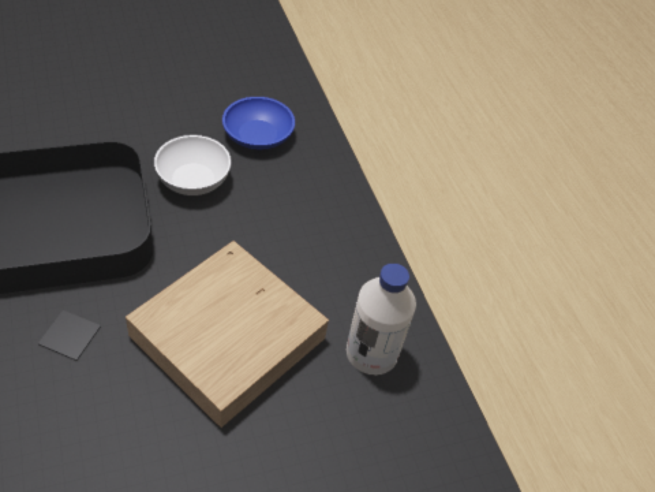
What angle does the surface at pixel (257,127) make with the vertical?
Roughly 90 degrees

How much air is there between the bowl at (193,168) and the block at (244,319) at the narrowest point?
Roughly 10.4 cm

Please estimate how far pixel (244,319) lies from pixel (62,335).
Roughly 22.2 cm

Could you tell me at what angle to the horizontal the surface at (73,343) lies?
Roughly 0 degrees

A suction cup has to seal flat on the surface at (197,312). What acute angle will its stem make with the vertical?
Roughly 0 degrees

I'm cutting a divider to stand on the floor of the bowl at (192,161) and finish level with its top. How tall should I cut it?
Roughly 3.4 cm

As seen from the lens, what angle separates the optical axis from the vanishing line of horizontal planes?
Roughly 50 degrees

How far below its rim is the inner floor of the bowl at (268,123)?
Roughly 2.5 cm

